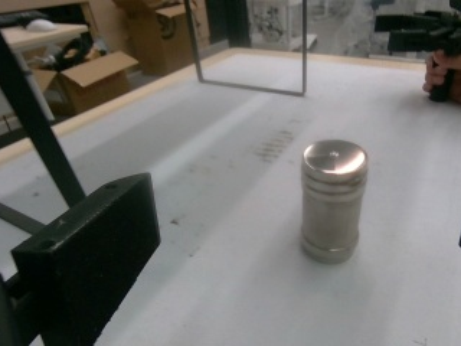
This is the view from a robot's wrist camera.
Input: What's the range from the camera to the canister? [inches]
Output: 7.5 inches.
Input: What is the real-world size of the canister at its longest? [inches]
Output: 3.4 inches.
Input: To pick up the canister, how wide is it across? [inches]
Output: 1.4 inches.
